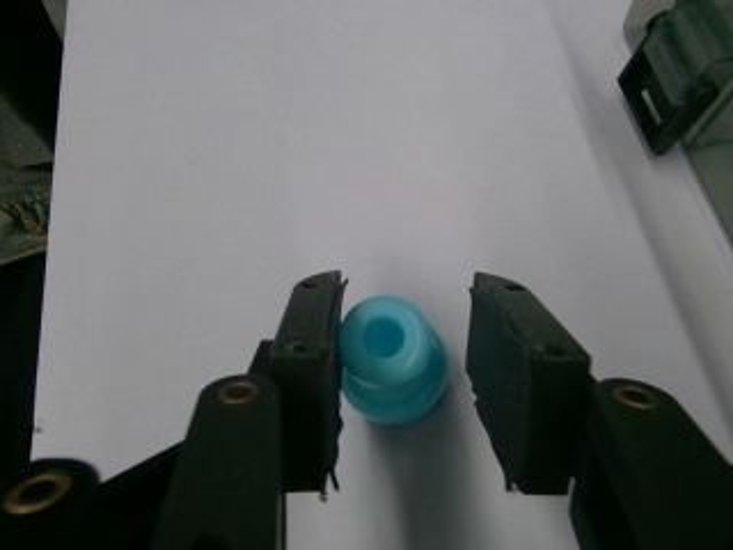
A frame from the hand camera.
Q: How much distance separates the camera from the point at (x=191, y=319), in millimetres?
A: 140
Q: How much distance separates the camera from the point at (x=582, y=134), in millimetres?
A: 149
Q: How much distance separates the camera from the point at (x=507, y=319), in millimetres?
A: 80
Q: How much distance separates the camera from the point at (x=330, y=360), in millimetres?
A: 74
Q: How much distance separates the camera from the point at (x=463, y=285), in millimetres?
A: 135
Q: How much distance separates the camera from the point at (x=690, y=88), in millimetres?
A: 120
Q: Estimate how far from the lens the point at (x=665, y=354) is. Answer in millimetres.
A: 123
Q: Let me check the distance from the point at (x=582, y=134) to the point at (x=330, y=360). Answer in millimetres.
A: 116
